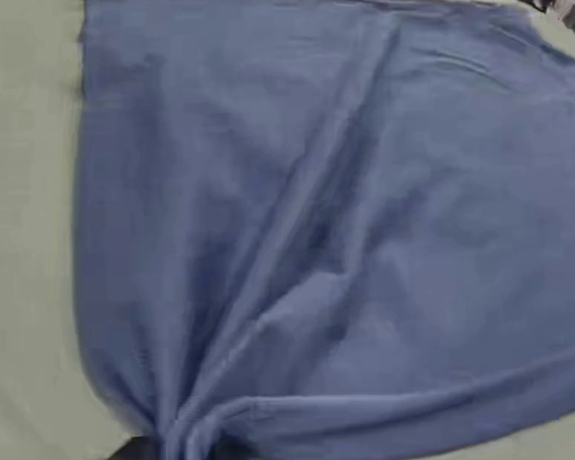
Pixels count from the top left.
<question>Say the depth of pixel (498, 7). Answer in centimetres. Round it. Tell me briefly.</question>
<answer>The distance between the lens and pixel (498, 7) is 51 cm.</answer>
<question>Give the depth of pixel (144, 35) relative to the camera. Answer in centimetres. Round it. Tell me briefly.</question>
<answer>The camera sees pixel (144, 35) at a depth of 27 cm.</answer>
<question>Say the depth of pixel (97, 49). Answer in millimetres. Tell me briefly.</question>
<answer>From where the picture was taken, pixel (97, 49) is about 247 mm away.</answer>
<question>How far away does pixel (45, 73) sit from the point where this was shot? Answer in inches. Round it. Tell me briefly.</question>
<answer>The distance from the camera to pixel (45, 73) is 9 in.</answer>
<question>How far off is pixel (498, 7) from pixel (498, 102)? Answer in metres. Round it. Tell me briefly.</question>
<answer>The direct distance between pixel (498, 102) and pixel (498, 7) works out to 0.31 m.</answer>
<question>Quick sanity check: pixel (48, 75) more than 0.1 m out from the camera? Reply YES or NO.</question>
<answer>YES</answer>
